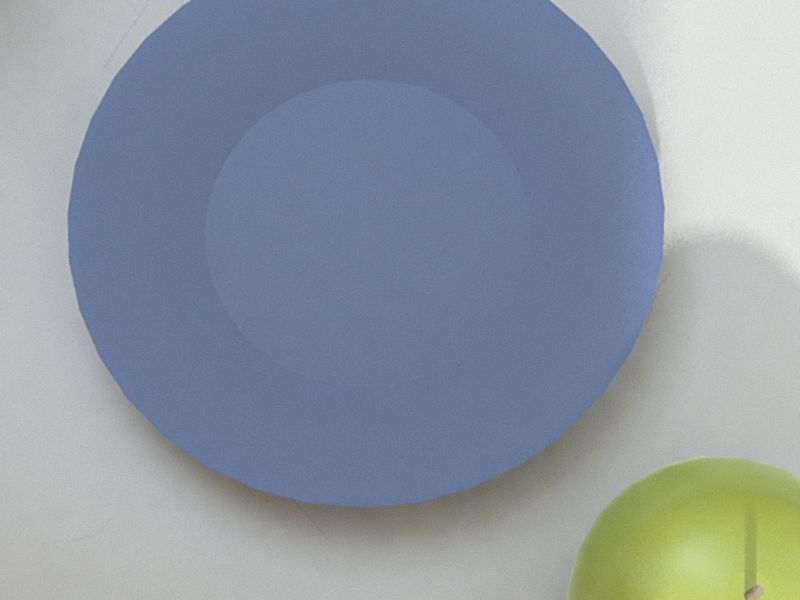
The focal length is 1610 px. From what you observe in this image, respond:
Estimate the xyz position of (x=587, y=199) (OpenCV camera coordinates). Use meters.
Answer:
(0.052, -0.028, 0.443)

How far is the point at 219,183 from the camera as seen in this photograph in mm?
456

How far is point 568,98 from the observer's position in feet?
1.48

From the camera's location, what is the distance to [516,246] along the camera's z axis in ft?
1.47

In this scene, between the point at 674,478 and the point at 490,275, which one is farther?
the point at 490,275

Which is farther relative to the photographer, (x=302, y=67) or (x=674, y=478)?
(x=302, y=67)

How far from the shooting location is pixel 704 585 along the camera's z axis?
1.168 ft

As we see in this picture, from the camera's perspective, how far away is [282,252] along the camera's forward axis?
44.9 centimetres

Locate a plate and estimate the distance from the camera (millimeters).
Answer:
(365, 238), 450 millimeters

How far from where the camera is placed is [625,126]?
44.3cm

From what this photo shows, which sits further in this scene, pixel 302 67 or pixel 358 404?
pixel 302 67

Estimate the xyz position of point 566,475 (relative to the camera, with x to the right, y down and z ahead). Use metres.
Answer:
(0.045, 0.047, 0.433)

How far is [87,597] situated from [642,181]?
0.609ft

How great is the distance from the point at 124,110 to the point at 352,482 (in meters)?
0.12

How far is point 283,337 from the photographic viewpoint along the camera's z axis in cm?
44.2

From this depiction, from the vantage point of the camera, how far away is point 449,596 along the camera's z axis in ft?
1.39

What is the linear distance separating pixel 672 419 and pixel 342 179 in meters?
0.11

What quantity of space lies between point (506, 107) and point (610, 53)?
0.04 meters
